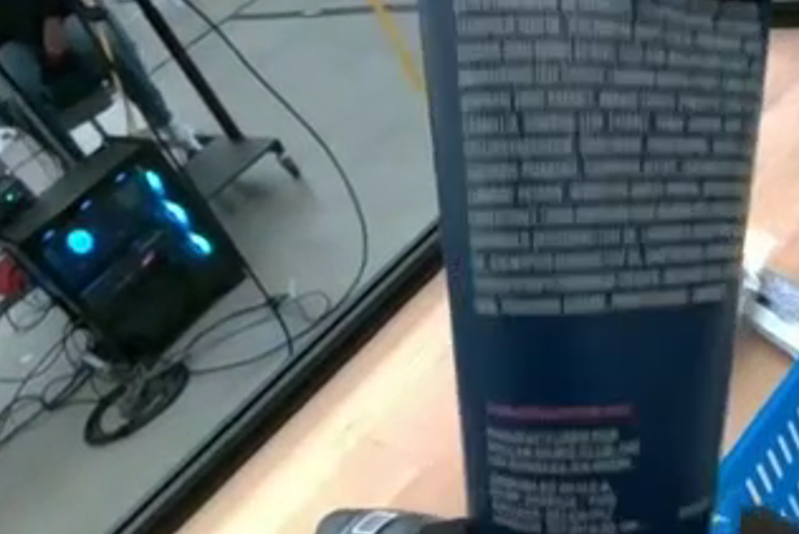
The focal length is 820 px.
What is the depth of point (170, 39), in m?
2.91
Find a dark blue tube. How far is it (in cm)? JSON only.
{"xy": [595, 56], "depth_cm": 7.6}
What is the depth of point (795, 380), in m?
0.29
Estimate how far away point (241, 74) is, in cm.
406.6
